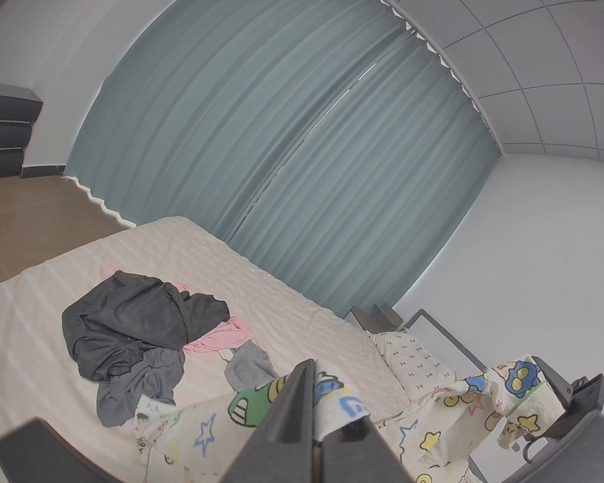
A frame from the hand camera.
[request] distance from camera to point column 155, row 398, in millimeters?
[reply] 254 millimeters.
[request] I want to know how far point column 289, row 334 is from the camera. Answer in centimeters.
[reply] It's roughly 83.3 centimeters from the lens.
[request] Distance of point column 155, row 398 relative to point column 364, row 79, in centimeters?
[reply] Estimated: 199.3 centimeters.
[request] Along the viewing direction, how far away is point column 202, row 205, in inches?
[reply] I'd estimate 54.3 inches.
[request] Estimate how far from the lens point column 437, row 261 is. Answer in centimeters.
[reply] Looks like 173.4 centimeters.
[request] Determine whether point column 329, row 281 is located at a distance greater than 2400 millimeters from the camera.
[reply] no
